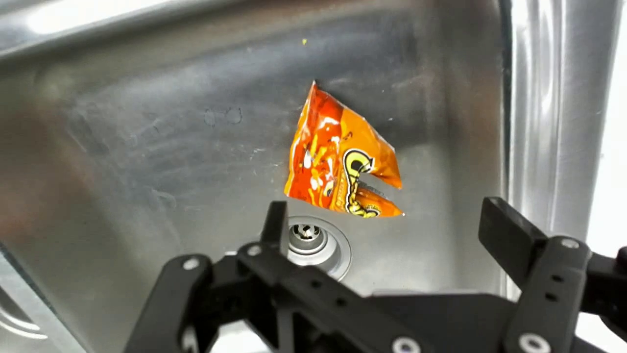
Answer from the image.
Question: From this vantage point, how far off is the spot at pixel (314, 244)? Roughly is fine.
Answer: The depth at the spot at pixel (314, 244) is 46 centimetres.

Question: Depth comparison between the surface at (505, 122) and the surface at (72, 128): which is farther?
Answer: Measured from the camera, the farther of the surface at (505, 122) and the surface at (72, 128) is the surface at (72, 128).

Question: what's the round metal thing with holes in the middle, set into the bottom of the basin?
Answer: it's a sink drain with a strainer in it.

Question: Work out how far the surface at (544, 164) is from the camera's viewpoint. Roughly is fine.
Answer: The estimated depth of the surface at (544, 164) from the camera is 22 centimetres.

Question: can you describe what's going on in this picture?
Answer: a black two-fingered gripper is hovering over a stainless steel sink. a crumpled orange and red snack packet is lying in the basin near the drain. the metal around it looks a bit scuffed and shiny in places.

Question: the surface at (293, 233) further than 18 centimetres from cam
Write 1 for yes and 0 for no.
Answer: 1

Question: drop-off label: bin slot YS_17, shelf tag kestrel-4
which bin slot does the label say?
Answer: bin slot YS_17

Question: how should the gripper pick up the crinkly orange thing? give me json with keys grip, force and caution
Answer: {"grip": "pinch a raised edge or fold between the two fingers", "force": "light", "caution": "it's thin and torn-looking, so lift slowly in case crumbs fall out"}

